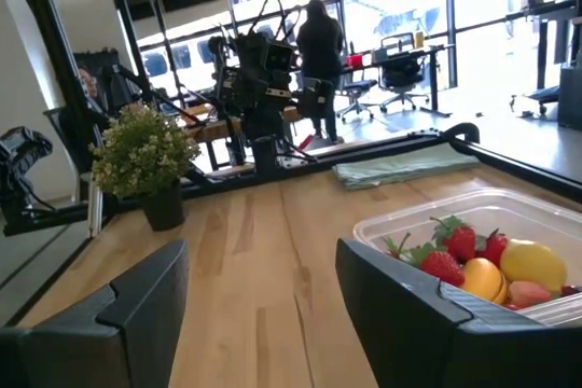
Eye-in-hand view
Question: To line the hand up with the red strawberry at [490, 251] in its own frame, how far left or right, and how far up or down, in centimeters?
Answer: Right: 23.5cm, down: 11.7cm.

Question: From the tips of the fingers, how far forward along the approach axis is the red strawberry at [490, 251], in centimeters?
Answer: 20.2cm.

